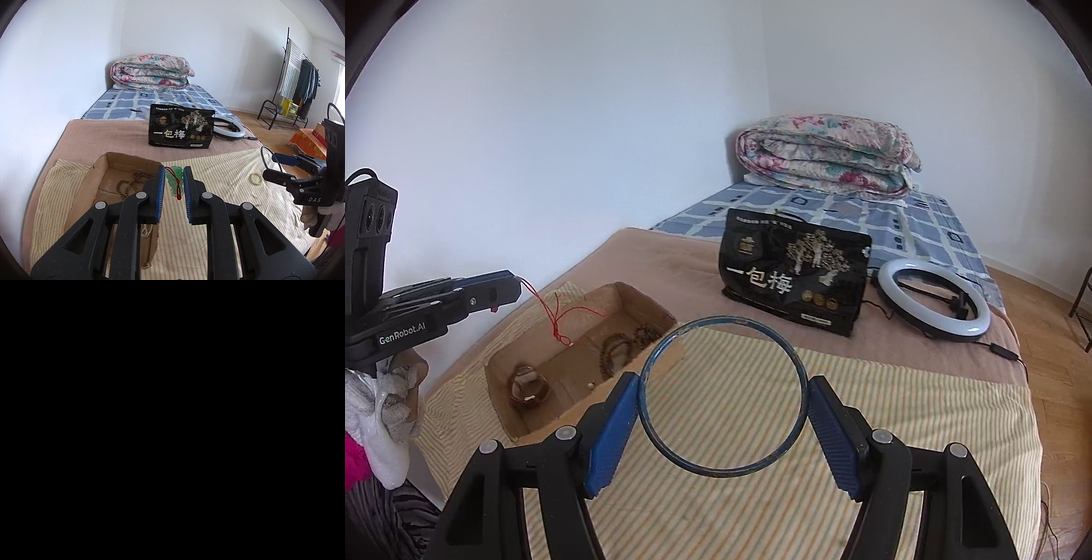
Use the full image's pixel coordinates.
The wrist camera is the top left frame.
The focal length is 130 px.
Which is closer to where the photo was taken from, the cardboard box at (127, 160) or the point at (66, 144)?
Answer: The cardboard box at (127, 160).
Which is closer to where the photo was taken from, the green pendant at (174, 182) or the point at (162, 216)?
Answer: The green pendant at (174, 182).
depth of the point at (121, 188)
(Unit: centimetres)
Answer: 31.2 centimetres.
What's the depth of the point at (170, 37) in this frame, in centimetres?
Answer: 122.7 centimetres.
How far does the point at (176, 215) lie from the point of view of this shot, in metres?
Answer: 0.284 metres.
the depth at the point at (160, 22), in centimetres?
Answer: 108.6 centimetres.
